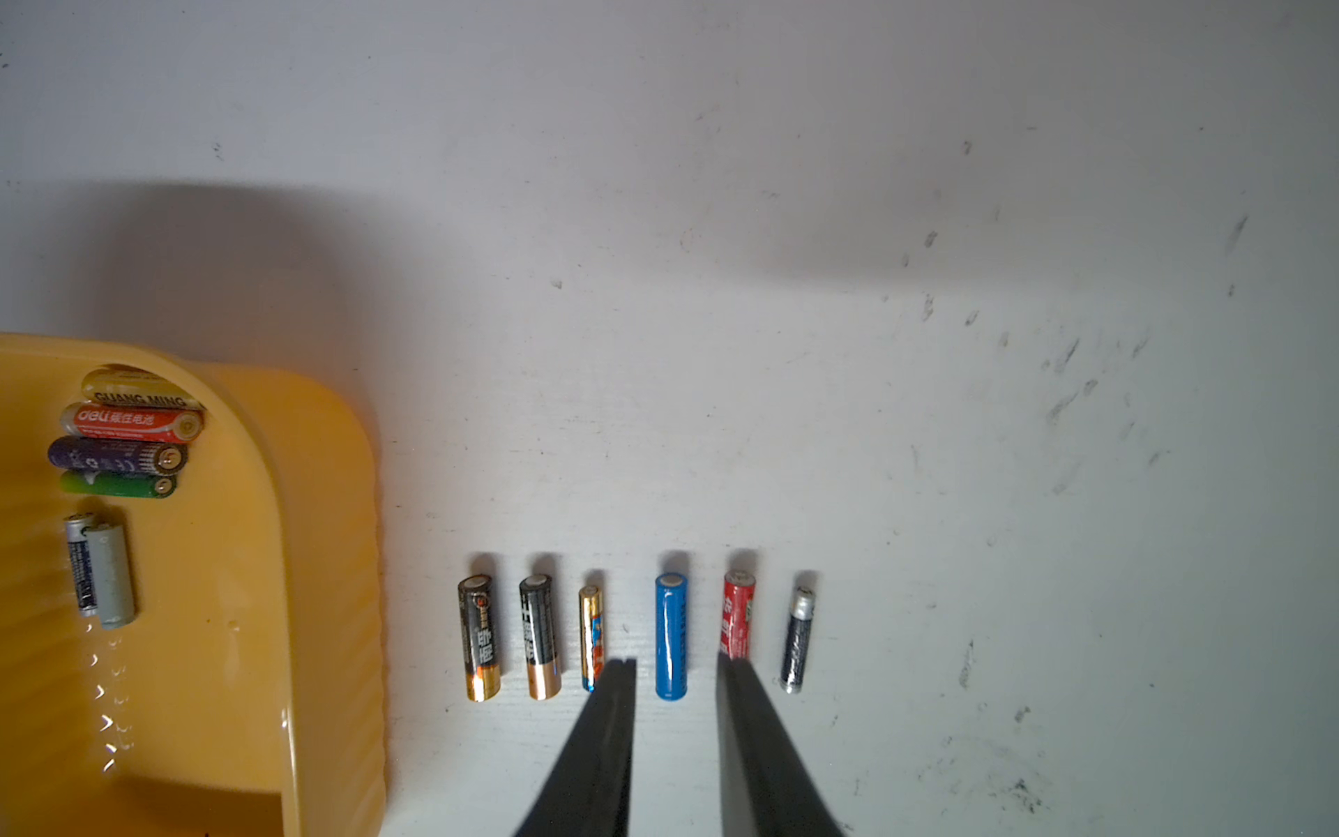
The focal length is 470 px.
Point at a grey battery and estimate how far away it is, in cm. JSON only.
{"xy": [109, 559], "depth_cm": 20.4}
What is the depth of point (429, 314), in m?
0.20
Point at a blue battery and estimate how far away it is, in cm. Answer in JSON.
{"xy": [671, 585], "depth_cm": 19.5}
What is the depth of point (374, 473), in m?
0.20
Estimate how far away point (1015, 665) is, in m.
0.20
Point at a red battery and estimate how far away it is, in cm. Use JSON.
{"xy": [736, 612], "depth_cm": 19.3}
